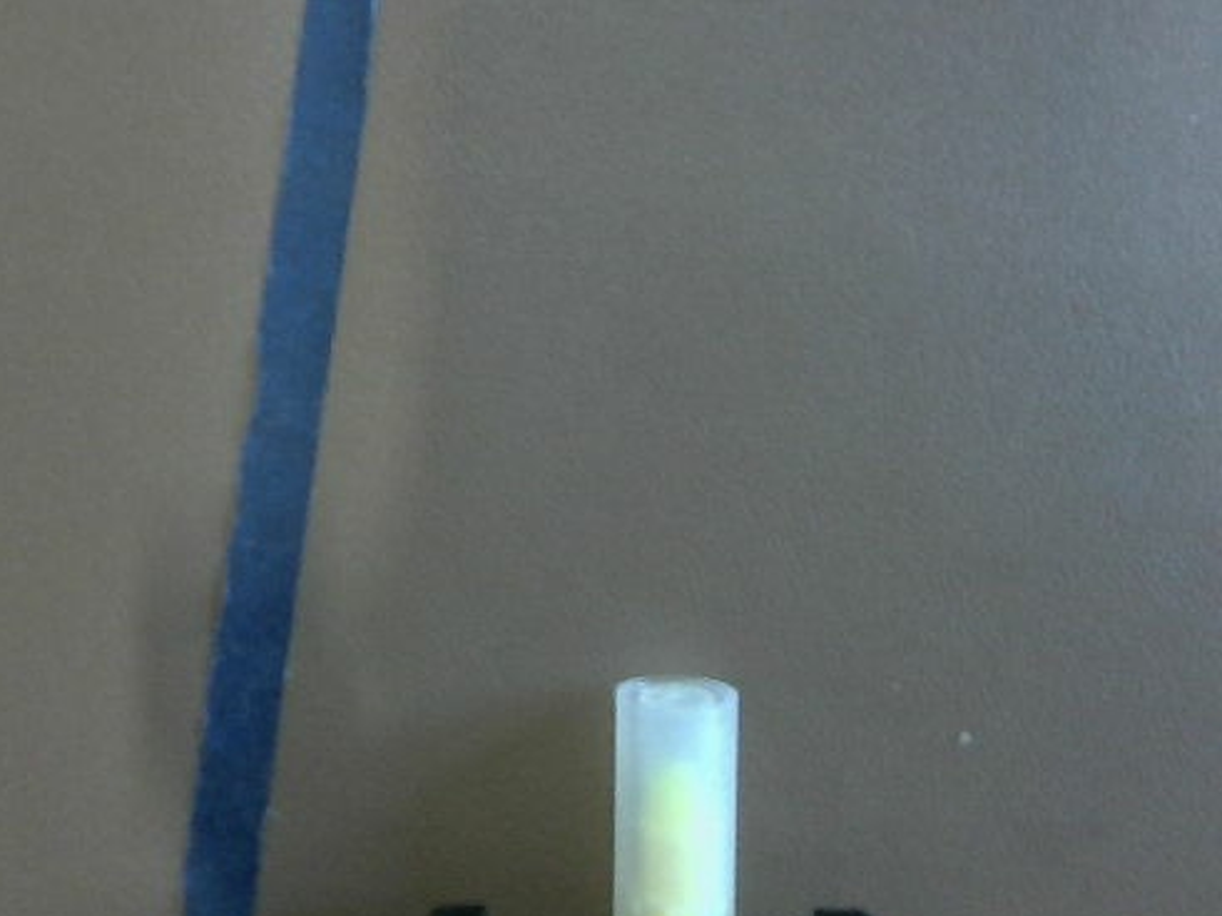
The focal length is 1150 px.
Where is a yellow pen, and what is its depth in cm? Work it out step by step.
Pixel: (678, 802)
Edges: (613, 815), (737, 815)
Size in the image = 737 − 613 = 124 px
Real size ≈ 1.6 cm
Distance from the camera = focal length × real size / size in the image = 1150 × 1.6 / 124 = 14.8 cm
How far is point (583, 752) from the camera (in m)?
0.156
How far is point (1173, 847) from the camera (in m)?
0.157
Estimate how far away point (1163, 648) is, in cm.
15.7
